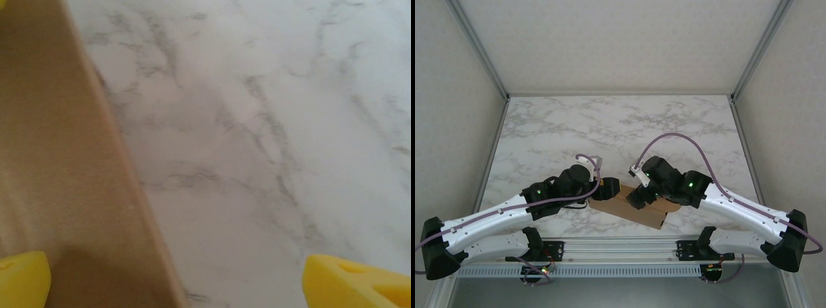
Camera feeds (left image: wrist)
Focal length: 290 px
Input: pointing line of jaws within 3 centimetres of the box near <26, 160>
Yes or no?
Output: No.
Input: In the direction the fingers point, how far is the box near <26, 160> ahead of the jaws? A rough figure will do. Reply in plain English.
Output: The approach depth from the fingertips to the box near <26, 160> is about 0.02 metres.
